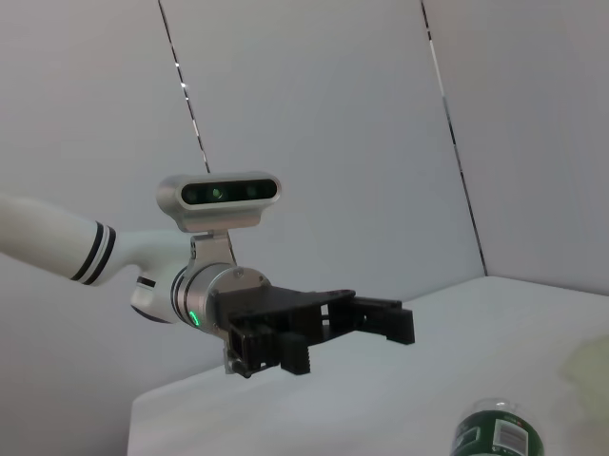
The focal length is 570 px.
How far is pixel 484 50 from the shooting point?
80.7 cm

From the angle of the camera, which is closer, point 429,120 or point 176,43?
point 176,43

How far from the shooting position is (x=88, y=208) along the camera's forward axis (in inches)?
31.83

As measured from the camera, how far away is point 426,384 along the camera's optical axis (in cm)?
60.2

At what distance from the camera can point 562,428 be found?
454 mm

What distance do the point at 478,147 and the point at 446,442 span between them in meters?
0.529

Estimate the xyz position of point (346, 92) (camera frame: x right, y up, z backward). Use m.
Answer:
(0.056, 0.214, -0.899)

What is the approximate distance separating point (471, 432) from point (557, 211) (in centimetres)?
48.1

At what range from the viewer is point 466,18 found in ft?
2.708

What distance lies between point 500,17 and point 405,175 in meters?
0.271

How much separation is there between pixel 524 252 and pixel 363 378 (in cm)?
35.3

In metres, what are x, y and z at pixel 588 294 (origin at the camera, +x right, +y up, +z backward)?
(0.358, -0.085, -0.749)

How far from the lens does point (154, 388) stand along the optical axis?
0.838 meters

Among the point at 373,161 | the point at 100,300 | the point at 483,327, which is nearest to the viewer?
the point at 483,327

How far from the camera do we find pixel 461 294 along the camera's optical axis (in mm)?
904

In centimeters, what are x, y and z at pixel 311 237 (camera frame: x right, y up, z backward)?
(0.1, -1.2, -89.5)

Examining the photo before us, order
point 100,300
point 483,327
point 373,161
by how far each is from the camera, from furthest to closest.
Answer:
point 373,161, point 100,300, point 483,327

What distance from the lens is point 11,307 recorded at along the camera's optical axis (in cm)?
78.8

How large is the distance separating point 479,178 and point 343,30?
31.3 cm

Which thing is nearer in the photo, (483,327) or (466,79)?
(483,327)

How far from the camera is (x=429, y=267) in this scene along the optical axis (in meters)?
0.948

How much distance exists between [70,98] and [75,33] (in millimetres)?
88
